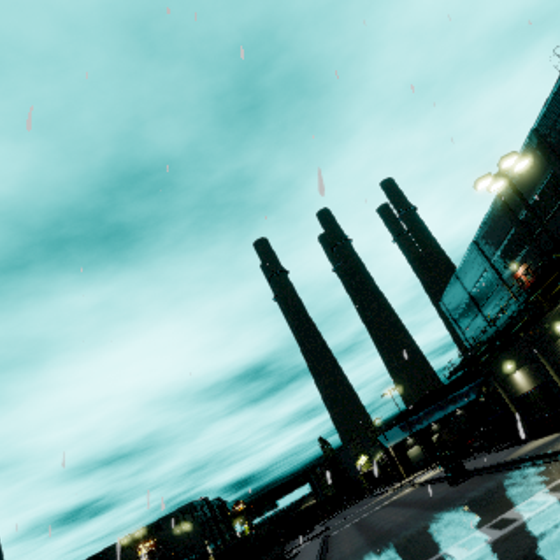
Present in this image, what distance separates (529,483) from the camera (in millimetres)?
20842

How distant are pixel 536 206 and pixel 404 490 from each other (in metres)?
43.1

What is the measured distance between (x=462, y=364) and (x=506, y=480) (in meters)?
30.9

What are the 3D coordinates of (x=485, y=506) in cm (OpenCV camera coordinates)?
(793, 850, 2162)

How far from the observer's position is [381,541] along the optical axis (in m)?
30.1

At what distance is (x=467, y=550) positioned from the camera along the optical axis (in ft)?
52.3

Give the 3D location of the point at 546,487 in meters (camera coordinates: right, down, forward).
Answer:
(8.72, 6.61, 18.19)

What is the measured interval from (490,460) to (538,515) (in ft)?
74.3

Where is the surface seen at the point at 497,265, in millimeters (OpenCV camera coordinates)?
(18340, -1327, 45623)

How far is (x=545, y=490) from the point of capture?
17797 mm

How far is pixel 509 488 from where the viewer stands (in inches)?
878

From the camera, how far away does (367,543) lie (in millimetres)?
33230

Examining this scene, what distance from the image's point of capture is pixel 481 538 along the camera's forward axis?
54.0 feet

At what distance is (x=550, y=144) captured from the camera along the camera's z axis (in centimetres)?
3157

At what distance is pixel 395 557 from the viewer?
2220 cm
